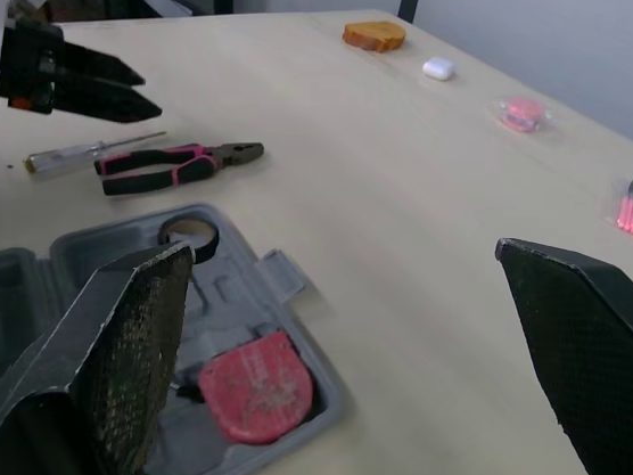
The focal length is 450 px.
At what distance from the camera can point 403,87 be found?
64.1 cm

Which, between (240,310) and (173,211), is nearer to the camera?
(240,310)

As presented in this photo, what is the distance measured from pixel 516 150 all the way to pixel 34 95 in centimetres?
49.8

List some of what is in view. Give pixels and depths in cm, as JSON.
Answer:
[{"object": "thin screwdriver", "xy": [65, 156], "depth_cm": 39.3}]

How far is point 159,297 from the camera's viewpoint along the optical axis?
0.081 meters

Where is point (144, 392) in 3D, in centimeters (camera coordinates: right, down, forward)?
(-2.8, 2.5, 7.2)

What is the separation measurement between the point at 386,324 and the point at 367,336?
0.019 metres

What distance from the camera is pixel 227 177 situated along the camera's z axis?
1.359 ft

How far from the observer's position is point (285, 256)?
32.5cm

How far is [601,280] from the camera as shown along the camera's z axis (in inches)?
2.83

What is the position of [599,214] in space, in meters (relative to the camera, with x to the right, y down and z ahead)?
(0.286, -0.023, 0.457)

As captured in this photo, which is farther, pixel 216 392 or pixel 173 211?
pixel 173 211

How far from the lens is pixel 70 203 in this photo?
0.357 m

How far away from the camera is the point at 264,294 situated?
0.996 ft

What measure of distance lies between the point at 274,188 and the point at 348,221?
0.076 meters

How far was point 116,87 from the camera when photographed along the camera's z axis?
14.29 inches

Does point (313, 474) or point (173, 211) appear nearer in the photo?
point (313, 474)

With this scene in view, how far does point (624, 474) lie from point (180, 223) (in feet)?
1.052
